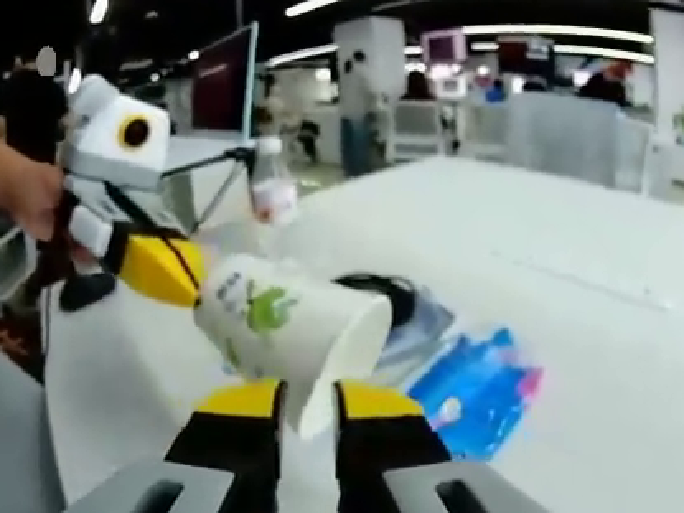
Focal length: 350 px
estimated depth of the spot at (325, 131):
4.21 m.
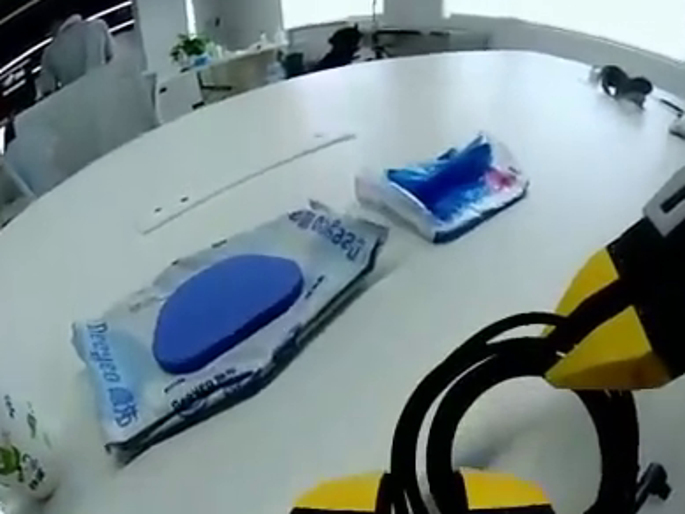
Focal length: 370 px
estimated depth of the spot at (541, 44):
1.86 m.
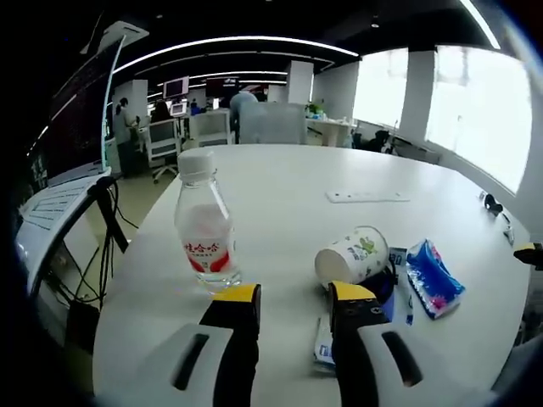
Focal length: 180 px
estimated depth of the spot at (365, 126):
2.54 m.
